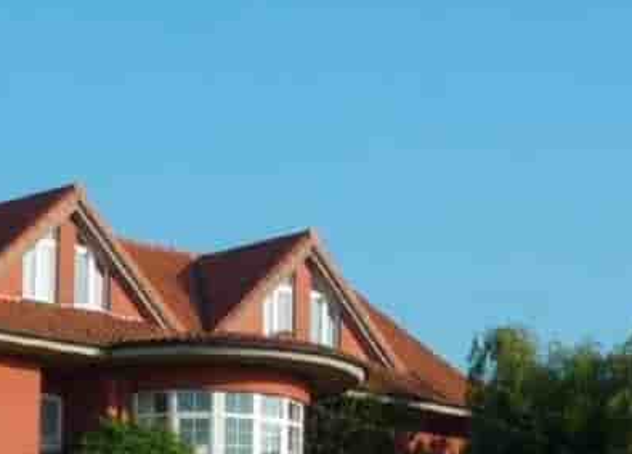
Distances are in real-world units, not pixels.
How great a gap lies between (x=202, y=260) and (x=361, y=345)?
11.6ft

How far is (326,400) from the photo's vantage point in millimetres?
40600

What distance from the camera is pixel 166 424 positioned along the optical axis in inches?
1467

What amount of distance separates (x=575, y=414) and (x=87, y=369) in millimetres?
8547

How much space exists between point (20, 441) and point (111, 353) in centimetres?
214

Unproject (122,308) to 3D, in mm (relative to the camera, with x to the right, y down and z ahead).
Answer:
(-3376, 1428, 38999)

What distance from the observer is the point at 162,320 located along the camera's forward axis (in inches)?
1544

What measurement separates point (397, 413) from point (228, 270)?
4.17 m

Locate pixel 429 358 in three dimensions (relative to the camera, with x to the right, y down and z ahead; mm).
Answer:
(2385, 2776, 47296)

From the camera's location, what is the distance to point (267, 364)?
123 ft

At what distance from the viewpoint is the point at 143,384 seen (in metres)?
37.8

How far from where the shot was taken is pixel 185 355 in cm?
3684

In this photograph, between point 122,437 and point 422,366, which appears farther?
point 422,366

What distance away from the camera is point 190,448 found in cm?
3615

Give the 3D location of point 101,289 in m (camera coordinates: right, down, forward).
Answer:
(-3.72, 1.09, 38.81)

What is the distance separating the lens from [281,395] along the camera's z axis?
37918 millimetres

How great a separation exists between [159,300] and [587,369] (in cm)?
770

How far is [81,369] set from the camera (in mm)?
38354

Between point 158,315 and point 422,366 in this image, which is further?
point 422,366

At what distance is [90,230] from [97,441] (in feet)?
14.2
